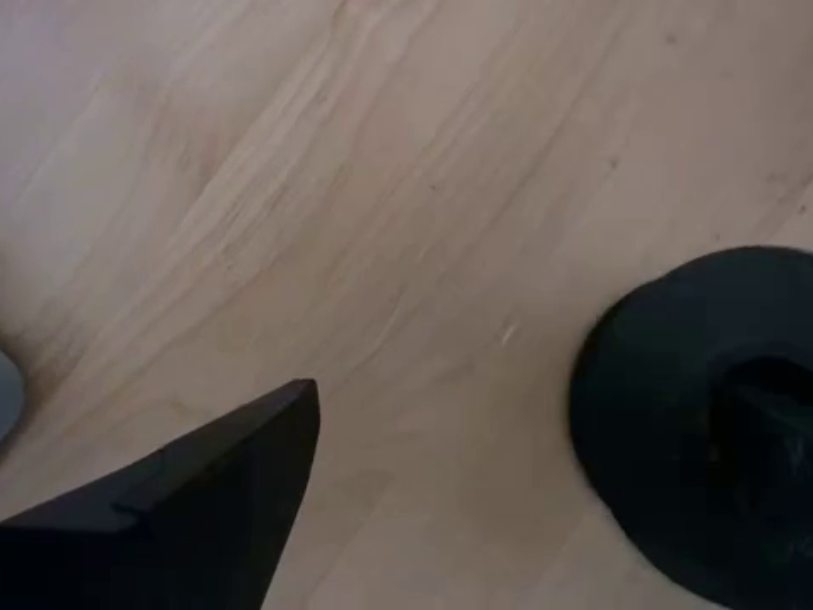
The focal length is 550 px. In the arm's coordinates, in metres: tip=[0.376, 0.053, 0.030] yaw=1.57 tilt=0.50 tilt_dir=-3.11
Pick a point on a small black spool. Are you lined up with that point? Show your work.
Small black spool: at (764, 316)
Where the gripper would land: (509, 403)
Gap right in the picture ≈ 0.057 m
Gap up in the picture ≈ 0.019 m
Picture right, in the arm's axes = (cos(yaw), sin(yaw)) = (cos(1.57), sin(1.57)) = (0.001, 1.000)
Picture up, in the arm's axes = (-sin(yaw), cos(yaw)) = (-1.000, 0.001)
Move = gap right × picture right + gap up × picture up = 0.057 × (0.001, 1.000) + 0.019 × (-1.000, 0.001) = (-0.019, 0.057) m
New position = tip + move = (0.376, 0.053) + (-0.019, 0.057) = (0.357, 0.110) m
Length of the move = √((-0.019)² + 0.057²) = 0.060 m
Lined up (within 0.02 m)? 0.060 ≥ 0.02, so no
